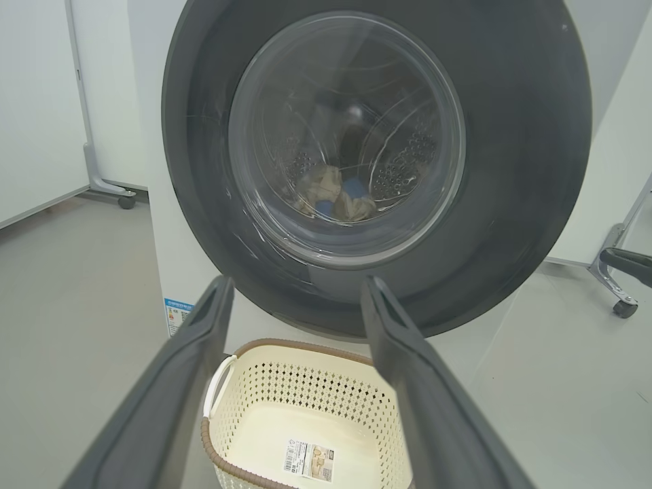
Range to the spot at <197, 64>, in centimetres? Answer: It's 39.2 centimetres away.
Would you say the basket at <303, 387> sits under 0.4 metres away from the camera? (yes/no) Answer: no
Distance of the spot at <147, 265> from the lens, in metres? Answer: 0.935 metres, roughly.
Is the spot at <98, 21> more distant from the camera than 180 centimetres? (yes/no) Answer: no
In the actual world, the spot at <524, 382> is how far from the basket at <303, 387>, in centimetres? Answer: About 49.8 centimetres.
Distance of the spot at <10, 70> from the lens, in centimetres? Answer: I'd say 78.7 centimetres.
